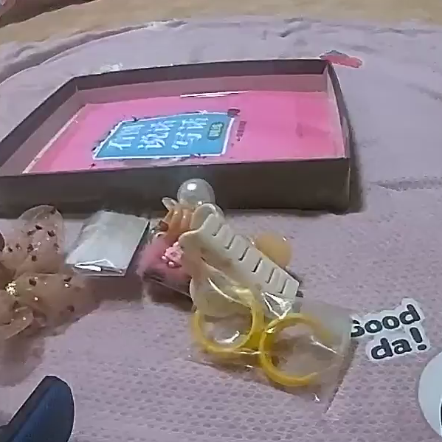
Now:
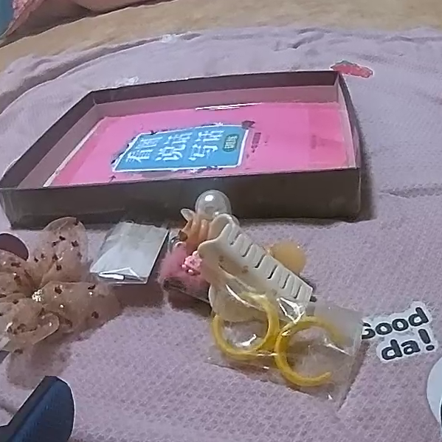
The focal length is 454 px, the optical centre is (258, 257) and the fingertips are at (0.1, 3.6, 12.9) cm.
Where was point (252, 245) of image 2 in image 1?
[236, 237]
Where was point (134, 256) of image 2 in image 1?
[112, 247]
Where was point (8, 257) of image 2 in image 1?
out of view
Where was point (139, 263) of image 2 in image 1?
[117, 254]
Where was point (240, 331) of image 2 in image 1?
[223, 327]
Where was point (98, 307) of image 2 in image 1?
[74, 300]
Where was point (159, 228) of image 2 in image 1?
[139, 218]
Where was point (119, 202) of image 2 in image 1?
[99, 190]
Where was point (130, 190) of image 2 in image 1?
[110, 178]
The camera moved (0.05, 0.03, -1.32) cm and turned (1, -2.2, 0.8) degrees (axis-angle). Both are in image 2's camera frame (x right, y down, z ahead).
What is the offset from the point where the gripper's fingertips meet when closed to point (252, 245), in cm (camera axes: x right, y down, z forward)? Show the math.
Same point in image 1: (236, 237)
Lens distortion: small
Corrected for the turn = (236, 237) rotated by (-1, 2.2, -0.8) degrees = (253, 245)
Parallax in x = 253 - 252 = 1 px, too small to triangulate
Estimated depth ≈ 26.0 cm
Right of the camera = (x - centre x) × depth / focal length = (252 - 258) × 26.0 / 454 = -0.3 cm
Down from the camera = (y - centre y) × depth / focal length = (245 - 257) × 26.0 / 454 = -0.7 cm
Offset = (right, down, depth) - fingertips = (-0.3, -0.7, 26.0) - (0.1, 3.6, 12.9) = (-0.4, -4.3, 13.1) cm
Between the fingers? no
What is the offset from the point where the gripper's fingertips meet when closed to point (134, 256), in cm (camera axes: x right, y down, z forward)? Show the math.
Same point in image 1: (112, 247)
Lens distortion: small
Corrected for the turn = (112, 247) rotated by (-1, 2.2, -0.8) degrees = (131, 257)
Parallax in x = 131 - 134 = -3 px, too small to triangulate
Estimated depth ≈ 29.2 cm
Right of the camera ≈ -8.2 cm
Down from the camera ≈ -0.1 cm
Offset = (right, down, depth) - fingertips = (-8.2, -0.1, 29.2) - (0.1, 3.6, 12.9) = (-8.3, -3.7, 16.3) cm
Between the fingers? no
